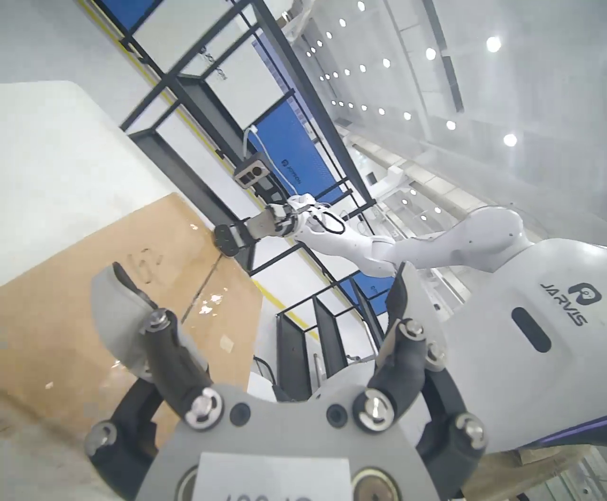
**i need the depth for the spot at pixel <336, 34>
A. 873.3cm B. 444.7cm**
B

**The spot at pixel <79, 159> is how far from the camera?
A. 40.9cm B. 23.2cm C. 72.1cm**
A

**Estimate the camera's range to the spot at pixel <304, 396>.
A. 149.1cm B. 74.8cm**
A

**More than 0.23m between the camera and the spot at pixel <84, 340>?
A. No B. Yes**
A

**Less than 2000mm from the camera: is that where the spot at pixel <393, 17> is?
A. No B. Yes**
A

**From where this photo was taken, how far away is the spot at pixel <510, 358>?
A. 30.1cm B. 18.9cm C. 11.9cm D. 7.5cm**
A

